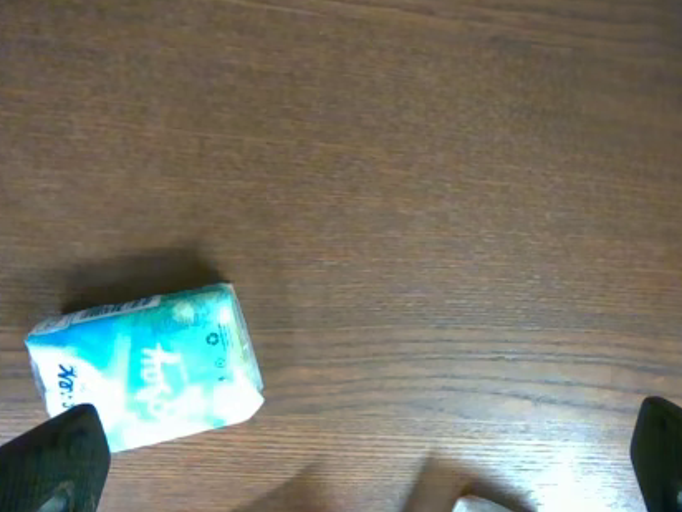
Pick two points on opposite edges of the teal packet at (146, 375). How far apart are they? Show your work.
Physical size ≈ 5.3 cm
Opposite edges: (129, 302), (162, 439)
Apparent size = √((162 - 129)² + (439 - 302)²) = 141 px
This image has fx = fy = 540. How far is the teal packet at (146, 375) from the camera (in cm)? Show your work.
Distance = focal length × physical size / apparent size = 540 × 5.3 / 141 = 20.3 cm
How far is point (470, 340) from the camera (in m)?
0.24
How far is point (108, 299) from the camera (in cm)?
21.8
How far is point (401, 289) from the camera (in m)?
0.23
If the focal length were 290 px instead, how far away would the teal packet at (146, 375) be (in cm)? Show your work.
Distance = focal length × physical size / apparent size = 290 × 5.3 / 141 = 10.9 cm
